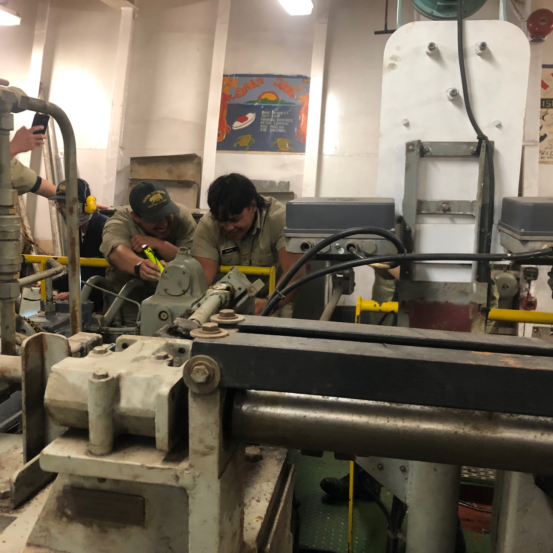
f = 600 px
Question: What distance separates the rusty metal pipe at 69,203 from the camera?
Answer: 182 cm

